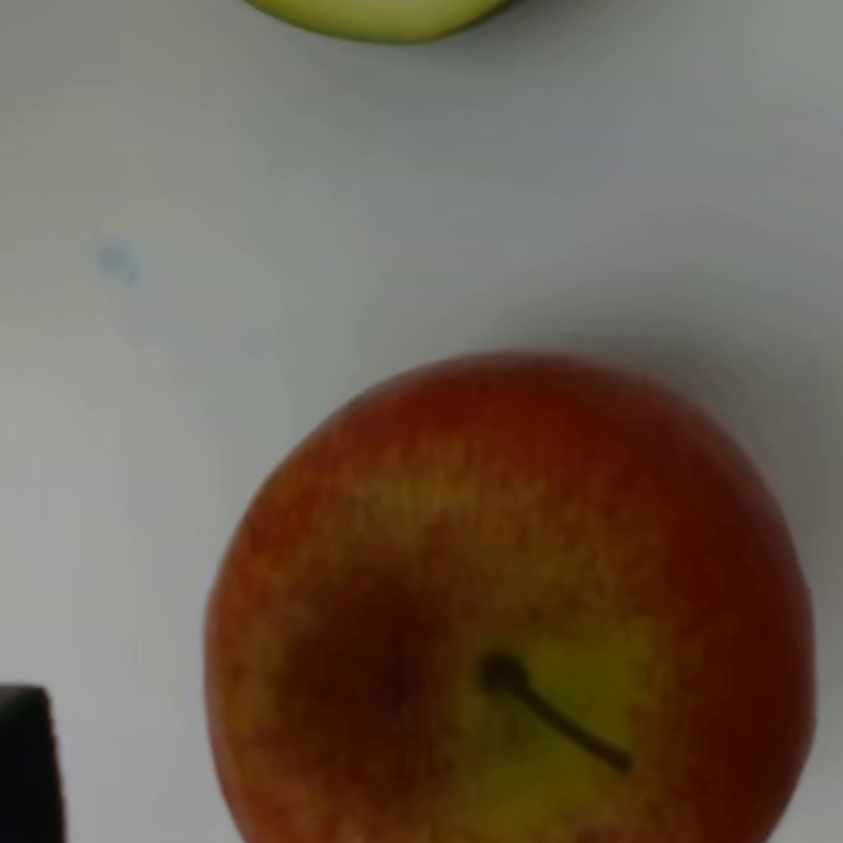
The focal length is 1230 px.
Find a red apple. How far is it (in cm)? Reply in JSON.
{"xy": [507, 639], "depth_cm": 14.1}
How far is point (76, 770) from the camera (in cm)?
22.1
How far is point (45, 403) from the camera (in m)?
0.22
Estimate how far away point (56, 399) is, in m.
0.21
